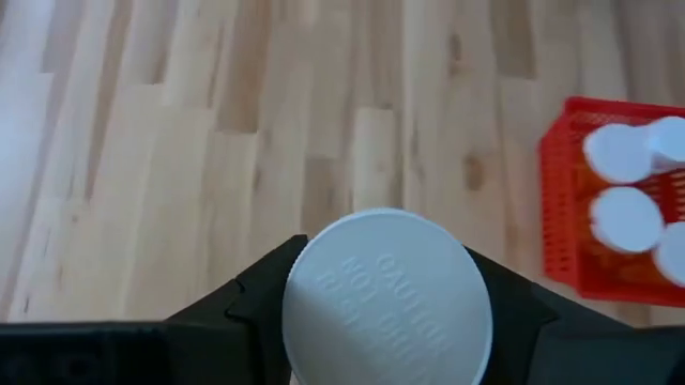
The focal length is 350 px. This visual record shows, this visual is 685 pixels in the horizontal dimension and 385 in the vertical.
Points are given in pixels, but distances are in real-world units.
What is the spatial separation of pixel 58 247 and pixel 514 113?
0.418 meters

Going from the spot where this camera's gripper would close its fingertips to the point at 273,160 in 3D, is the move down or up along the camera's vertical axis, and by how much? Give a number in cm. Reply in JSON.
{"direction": "up", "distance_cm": 5.0}

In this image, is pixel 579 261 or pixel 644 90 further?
pixel 644 90

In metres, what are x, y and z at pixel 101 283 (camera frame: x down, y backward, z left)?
(0.071, -0.276, 0.196)

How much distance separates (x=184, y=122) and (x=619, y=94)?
419 mm

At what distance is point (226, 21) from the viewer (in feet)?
1.111

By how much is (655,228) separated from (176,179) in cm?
36.7

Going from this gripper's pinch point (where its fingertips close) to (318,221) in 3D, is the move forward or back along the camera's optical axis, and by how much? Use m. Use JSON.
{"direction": "forward", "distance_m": 0.186}

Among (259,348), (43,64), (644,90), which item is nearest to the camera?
(259,348)

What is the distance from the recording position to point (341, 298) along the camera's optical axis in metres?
0.076

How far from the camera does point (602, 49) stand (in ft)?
1.152

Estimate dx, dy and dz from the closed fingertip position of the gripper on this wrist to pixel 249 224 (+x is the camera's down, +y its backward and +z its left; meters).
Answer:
(0.005, -0.184, 0.090)

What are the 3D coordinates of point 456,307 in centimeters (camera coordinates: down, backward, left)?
(2.4, -7.5, -2.4)

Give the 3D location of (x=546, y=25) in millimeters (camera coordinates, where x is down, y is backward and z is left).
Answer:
(-177, -355, -209)

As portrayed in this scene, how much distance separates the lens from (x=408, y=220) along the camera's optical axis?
0.078 meters

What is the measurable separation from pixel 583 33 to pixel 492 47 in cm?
10.1

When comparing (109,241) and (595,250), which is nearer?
(595,250)

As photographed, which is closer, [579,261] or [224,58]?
[579,261]

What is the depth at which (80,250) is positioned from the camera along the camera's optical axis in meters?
0.282

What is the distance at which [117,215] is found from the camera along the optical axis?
29.0cm

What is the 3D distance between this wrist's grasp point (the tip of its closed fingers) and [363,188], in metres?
0.197

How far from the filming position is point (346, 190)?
303 mm

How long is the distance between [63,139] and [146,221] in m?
0.109

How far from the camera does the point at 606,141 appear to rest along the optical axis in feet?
0.826

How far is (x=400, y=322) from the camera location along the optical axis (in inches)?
2.94

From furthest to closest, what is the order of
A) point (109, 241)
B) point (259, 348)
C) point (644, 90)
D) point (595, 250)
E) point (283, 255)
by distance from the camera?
point (644, 90) > point (109, 241) > point (595, 250) > point (283, 255) > point (259, 348)

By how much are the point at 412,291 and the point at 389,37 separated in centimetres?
32.2
